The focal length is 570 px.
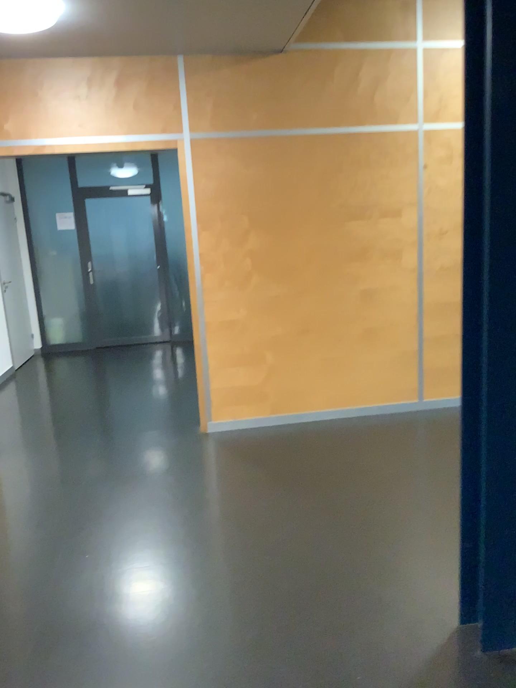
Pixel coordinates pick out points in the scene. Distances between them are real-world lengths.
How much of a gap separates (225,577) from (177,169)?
2.62 metres

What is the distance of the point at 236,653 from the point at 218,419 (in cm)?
236

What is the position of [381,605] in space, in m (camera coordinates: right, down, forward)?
(0.48, 1.03, 2.18)

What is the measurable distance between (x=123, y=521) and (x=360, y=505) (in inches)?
48.4

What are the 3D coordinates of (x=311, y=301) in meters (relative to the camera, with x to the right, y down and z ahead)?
(0.40, -0.26, 4.14)

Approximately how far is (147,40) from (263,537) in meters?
2.80

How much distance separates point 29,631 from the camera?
6.94 feet

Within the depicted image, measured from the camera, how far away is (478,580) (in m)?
1.92

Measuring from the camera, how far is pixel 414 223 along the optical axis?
414 centimetres

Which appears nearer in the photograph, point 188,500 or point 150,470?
point 188,500

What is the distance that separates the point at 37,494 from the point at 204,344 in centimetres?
146

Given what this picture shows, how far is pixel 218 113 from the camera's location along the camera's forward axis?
3.80 metres

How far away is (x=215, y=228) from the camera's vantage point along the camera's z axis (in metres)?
3.93

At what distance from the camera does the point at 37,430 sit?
14.6 ft

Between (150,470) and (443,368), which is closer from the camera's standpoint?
(150,470)

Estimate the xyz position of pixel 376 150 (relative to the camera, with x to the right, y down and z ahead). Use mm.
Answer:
(844, -1315, 4023)

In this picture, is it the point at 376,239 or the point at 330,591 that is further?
the point at 376,239

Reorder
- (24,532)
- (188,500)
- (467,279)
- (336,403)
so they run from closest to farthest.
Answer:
(467,279) → (24,532) → (188,500) → (336,403)

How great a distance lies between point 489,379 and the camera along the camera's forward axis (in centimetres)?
182

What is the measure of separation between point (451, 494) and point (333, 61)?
9.48 feet

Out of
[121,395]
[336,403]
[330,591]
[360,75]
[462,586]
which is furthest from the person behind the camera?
[121,395]

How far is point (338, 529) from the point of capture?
9.01 ft

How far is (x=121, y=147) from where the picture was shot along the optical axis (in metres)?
3.71
